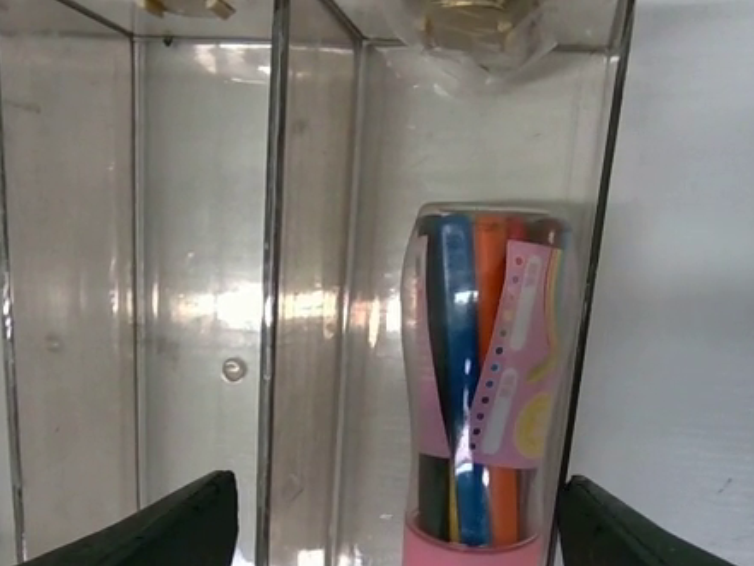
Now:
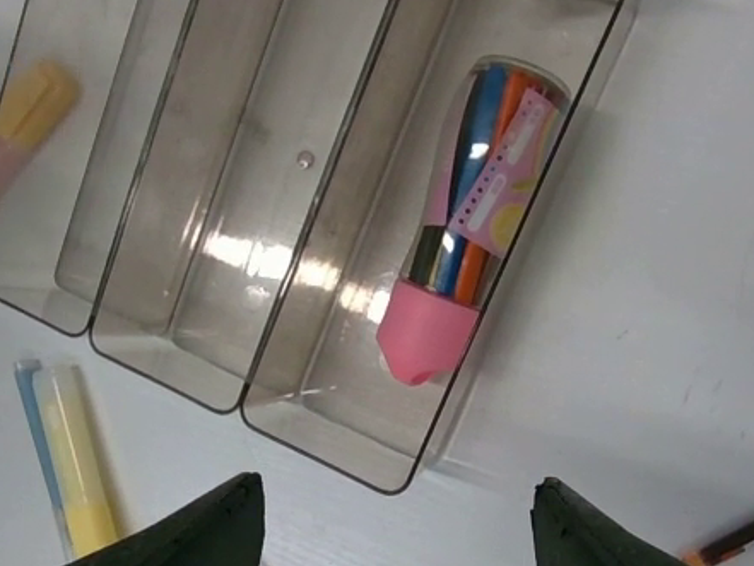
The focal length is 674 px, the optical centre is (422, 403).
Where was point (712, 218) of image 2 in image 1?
out of view
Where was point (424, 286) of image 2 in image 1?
[448, 542]
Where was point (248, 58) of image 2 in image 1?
[118, 262]
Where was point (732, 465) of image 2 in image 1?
out of view
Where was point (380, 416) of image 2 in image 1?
out of view
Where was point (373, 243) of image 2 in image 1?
[356, 453]
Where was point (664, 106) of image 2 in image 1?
[695, 170]
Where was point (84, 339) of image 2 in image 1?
out of view
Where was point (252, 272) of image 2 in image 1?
hidden
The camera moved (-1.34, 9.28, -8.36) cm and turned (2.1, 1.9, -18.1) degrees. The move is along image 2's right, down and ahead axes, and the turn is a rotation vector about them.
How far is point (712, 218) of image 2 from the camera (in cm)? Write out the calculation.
Match in image 1: out of view, so can't triangulate
Depth: about 28.5 cm
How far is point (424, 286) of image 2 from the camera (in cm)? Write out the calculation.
Match in image 1: (448, 542)
Lens distortion: small
Corrected for the turn = (448, 542) rotated by (-2.1, -1.9, 18.1) degrees = (377, 565)
Parallax in y = 565 - 286 = 279 px
Pixels from centre = 565 - 403 = 162 px
Depth = (focal length * move down - pixels from centre * move ahead) / parallax = (674 * 9.28 - 162 * (-8.36)) / 279 = (6254.72 - (-1354.32)) / 279 = 7609.04 / 279 = 27.3 cm
